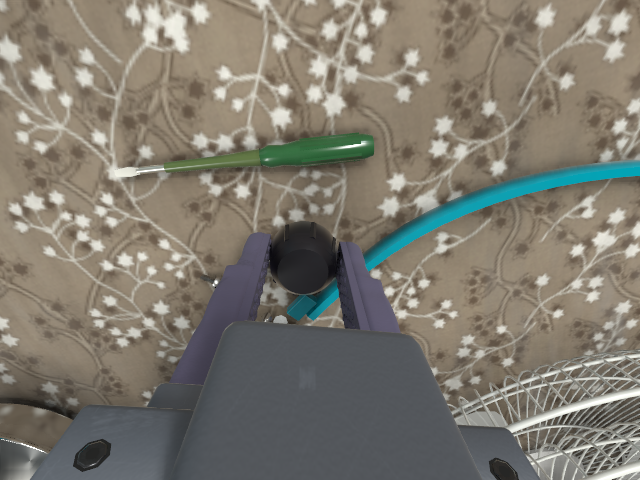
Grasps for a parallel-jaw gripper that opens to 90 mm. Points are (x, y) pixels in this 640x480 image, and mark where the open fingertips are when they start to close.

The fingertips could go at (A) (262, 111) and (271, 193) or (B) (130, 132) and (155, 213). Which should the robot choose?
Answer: A

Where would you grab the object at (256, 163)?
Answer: [[240, 127], [248, 184]]

